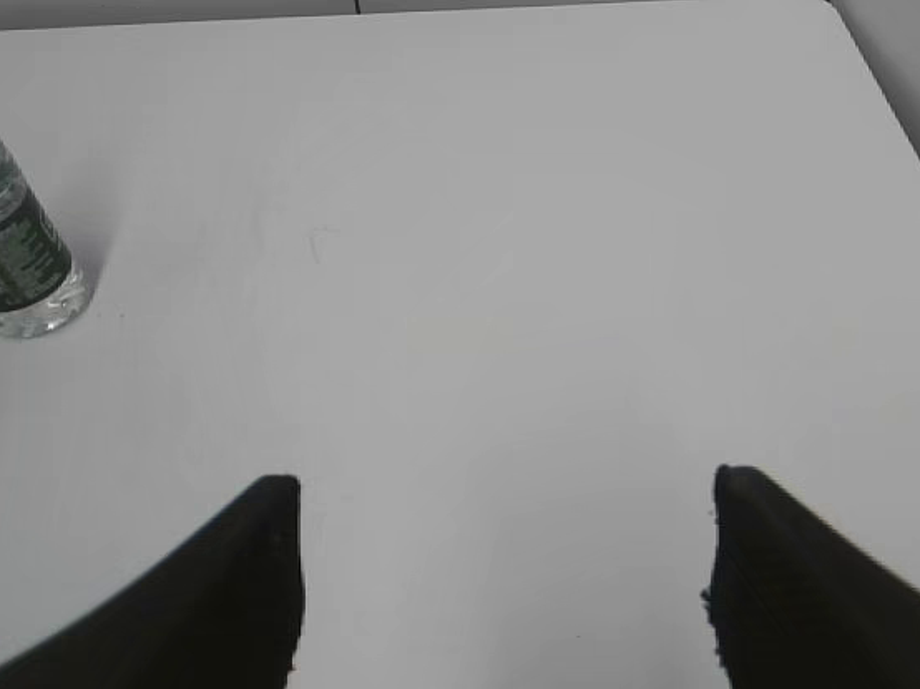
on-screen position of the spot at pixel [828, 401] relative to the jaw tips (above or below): above
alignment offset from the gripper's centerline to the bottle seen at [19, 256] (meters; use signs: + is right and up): (-0.233, -0.044)
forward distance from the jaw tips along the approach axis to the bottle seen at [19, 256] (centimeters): 29.3
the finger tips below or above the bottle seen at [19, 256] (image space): below
